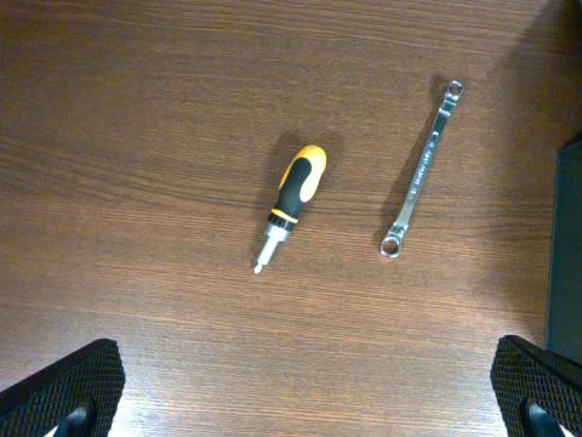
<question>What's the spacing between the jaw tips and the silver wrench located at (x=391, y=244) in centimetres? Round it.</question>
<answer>27 cm</answer>
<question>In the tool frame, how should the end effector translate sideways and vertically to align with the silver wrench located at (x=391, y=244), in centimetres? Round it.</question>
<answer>right 7 cm / down 10 cm</answer>
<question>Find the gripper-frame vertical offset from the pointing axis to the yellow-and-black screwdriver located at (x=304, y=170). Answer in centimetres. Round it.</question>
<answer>down 4 cm</answer>
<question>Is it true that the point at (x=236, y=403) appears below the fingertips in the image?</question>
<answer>yes</answer>
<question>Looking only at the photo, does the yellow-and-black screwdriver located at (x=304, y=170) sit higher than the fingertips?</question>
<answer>yes</answer>
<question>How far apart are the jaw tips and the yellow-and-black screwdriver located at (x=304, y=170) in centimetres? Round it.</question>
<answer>24 cm</answer>
